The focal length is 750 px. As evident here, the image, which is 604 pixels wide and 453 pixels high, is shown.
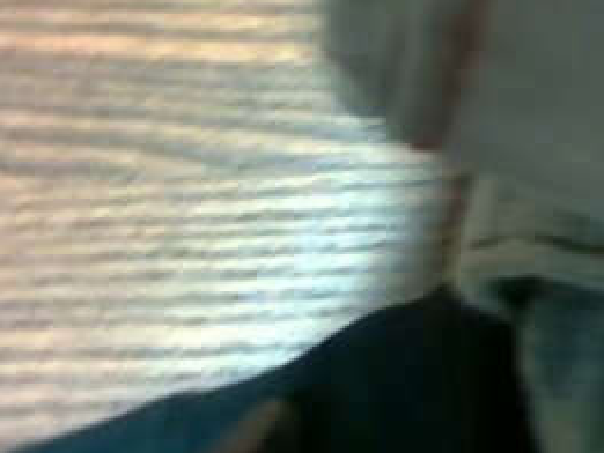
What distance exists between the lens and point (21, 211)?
0.13 meters

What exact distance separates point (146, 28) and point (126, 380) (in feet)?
0.19

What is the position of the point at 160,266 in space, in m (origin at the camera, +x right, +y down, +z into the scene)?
(-0.021, 0.006, 0.122)

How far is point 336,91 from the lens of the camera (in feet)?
0.40

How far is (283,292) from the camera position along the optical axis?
0.12 metres

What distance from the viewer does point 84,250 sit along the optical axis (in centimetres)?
12.5

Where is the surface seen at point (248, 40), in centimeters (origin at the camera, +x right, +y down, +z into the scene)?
(-0.8, -3.1, 12.7)

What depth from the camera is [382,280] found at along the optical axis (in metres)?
0.12

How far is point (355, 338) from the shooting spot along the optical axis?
112 mm

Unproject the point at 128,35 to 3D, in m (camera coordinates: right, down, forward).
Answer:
(-0.028, -0.032, 0.131)

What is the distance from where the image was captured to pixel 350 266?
0.381 feet

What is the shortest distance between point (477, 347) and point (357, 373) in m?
0.02

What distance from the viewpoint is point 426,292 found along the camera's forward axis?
11.3cm

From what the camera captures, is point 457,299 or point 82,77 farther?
point 82,77

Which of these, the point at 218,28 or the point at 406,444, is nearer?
the point at 406,444

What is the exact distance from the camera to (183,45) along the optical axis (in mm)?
129

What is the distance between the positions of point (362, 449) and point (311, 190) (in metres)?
0.04

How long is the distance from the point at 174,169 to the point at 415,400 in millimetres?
52

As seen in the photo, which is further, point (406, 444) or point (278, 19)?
point (278, 19)
